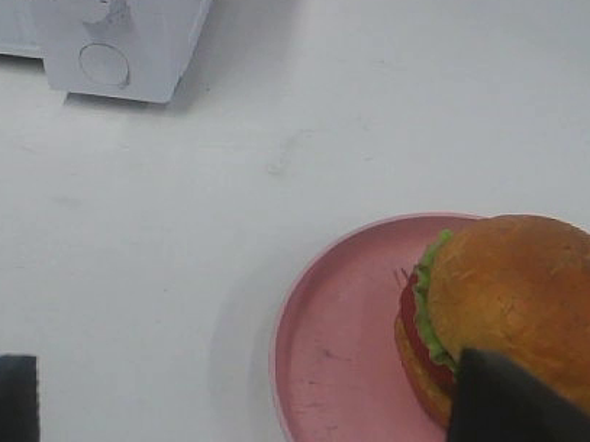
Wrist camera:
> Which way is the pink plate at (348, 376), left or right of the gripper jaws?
Right
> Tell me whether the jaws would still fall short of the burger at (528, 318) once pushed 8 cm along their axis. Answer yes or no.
Yes
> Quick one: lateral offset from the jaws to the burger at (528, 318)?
12.6 cm to the right
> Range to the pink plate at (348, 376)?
39.6 cm
